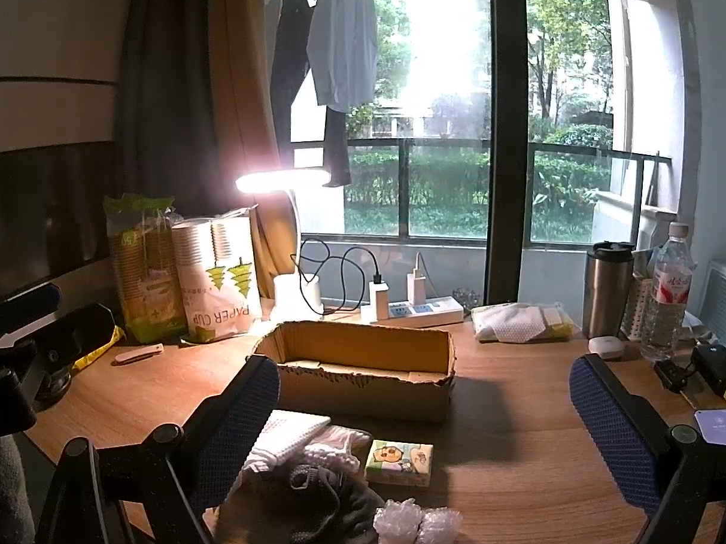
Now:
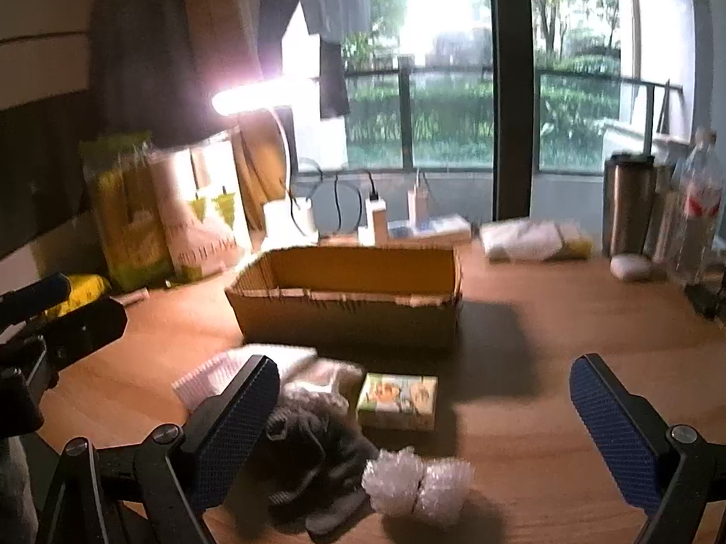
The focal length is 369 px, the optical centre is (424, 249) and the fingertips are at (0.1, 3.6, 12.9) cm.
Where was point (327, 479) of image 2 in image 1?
[341, 522]
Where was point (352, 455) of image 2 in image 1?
[362, 504]
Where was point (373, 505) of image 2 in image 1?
[380, 543]
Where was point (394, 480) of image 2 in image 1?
[399, 523]
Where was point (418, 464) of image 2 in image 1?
[418, 511]
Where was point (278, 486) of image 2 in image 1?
[300, 527]
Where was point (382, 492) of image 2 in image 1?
[389, 531]
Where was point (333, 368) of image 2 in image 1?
[345, 433]
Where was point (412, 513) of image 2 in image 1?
out of view
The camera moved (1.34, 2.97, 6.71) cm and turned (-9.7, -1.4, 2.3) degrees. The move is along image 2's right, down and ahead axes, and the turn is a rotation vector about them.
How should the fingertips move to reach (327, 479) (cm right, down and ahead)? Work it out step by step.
Same point in image 1: (341, 522)
Lens distortion: too large to triangulate
Estimated depth ≈ 22.4 cm
Right of the camera ≈ -7.0 cm
Down from the camera ≈ 16.7 cm
Offset = (right, down, depth) − fingertips = (-7.0, 16.7, 22.4) − (0.1, 3.6, 12.9) = (-7.1, 13.1, 9.5) cm
Between the fingers? no
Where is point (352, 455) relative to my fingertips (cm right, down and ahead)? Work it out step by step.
Same point in image 1: (362, 504)
Lens distortion: large, but it has little effect on this depth
Without the rotation = (362, 504) rotated by (9.7, 1.4, -2.3) degrees = (385, 422)
Shift in x = 385 − 352 = 33 px
Pixels from centre = 385 − 424 = -39 px
Depth = (focal length × move right − pixels from centre × move ahead) ÷ shift = (369 × 1.34 − (-39) × 6.71) ÷ 33 = (494.46 − (-261.69)) ÷ 33 = 756.15 ÷ 33 = 22.9 cm
Right of the camera ≈ -5.1 cm
Down from the camera ≈ 14.6 cm
Offset = (right, down, depth) − fingertips = (-5.1, 14.6, 22.9) − (0.1, 3.6, 12.9) = (-5.2, 11.0, 10.0) cm
Between the fingers? no
